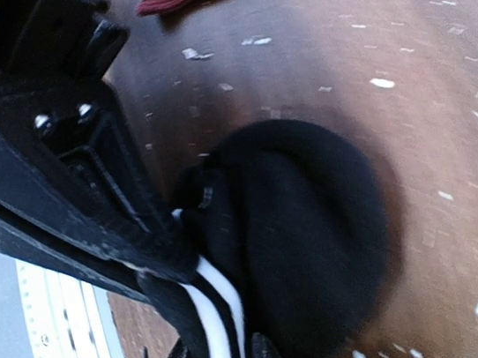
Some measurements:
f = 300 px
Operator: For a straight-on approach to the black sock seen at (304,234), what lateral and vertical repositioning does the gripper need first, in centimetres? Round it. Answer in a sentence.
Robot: Move 2 cm to the right and 4 cm up to align with the black sock seen at (304,234).
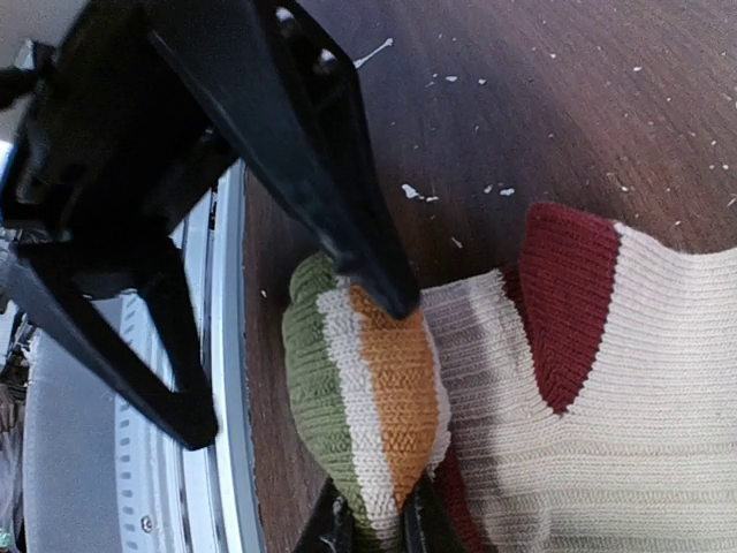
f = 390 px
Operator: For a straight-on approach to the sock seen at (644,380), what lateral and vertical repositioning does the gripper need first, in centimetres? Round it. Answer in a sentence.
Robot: Move 6 cm to the right and 4 cm up to align with the sock seen at (644,380).
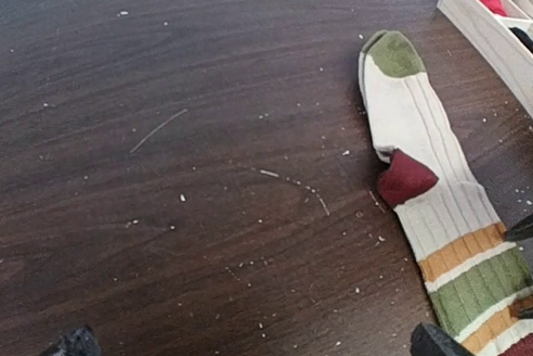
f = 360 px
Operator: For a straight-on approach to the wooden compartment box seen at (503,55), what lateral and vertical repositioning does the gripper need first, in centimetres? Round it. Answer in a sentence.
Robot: Move 28 cm to the right and 6 cm up to align with the wooden compartment box seen at (503,55).
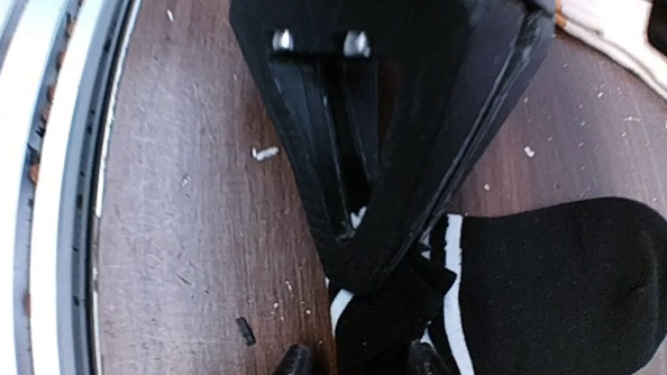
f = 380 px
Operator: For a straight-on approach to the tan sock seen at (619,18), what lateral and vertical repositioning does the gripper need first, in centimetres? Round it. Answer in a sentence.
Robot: Move 16 cm to the right and 9 cm up to align with the tan sock seen at (619,18).
